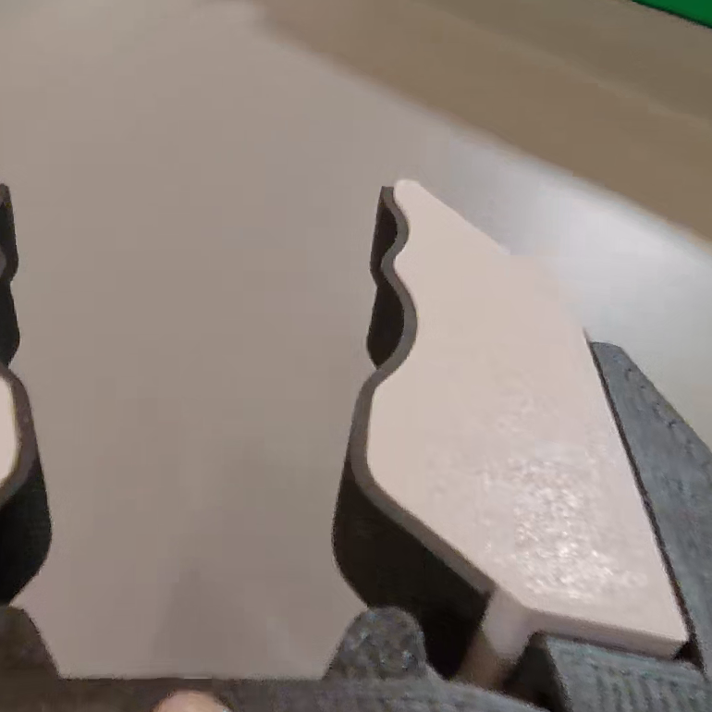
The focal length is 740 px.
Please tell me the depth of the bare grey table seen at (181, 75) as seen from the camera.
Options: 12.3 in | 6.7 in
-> 12.3 in
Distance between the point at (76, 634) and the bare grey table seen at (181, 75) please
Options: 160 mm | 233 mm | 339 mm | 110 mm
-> 233 mm
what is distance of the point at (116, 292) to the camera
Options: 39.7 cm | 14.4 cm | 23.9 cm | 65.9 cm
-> 23.9 cm
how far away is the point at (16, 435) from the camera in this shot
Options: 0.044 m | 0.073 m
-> 0.073 m
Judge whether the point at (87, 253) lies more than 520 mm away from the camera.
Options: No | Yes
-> No
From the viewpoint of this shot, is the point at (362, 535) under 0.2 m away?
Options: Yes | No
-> Yes
